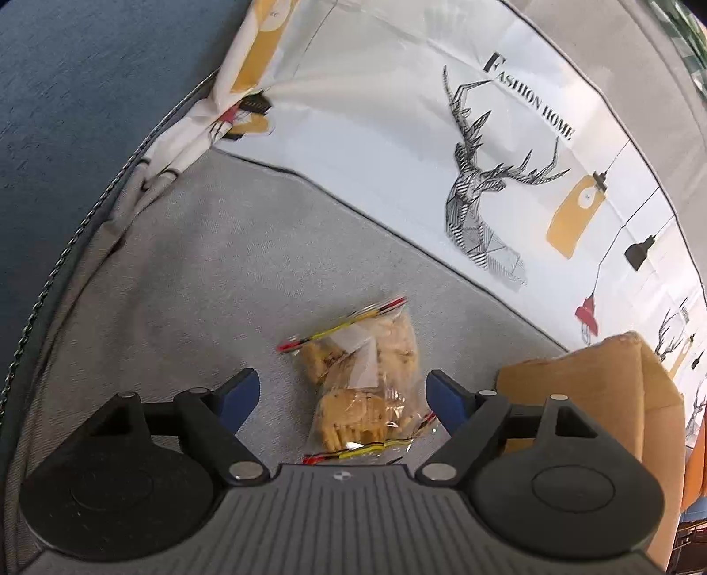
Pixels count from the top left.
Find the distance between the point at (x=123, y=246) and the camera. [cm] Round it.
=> 16
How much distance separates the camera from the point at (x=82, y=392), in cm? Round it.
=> 12
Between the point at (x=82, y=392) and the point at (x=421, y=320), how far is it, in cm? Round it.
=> 23
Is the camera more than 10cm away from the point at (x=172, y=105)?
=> yes
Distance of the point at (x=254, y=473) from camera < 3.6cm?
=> no
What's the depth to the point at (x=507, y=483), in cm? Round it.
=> 5
